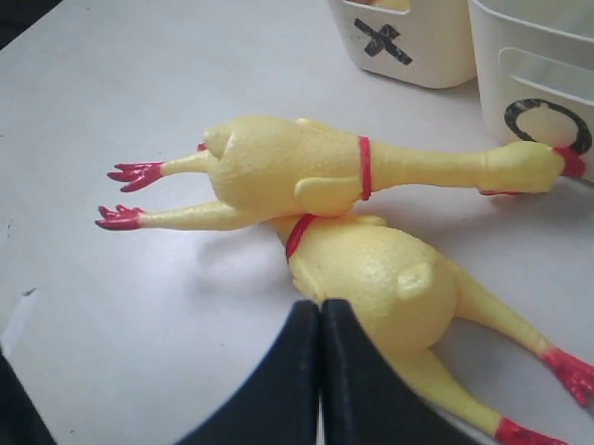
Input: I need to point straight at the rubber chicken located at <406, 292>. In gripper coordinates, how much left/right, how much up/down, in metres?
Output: Right by 0.05 metres, then down by 0.08 metres.
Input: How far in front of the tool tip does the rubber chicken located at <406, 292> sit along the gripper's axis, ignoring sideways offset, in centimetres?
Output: 16 centimetres.
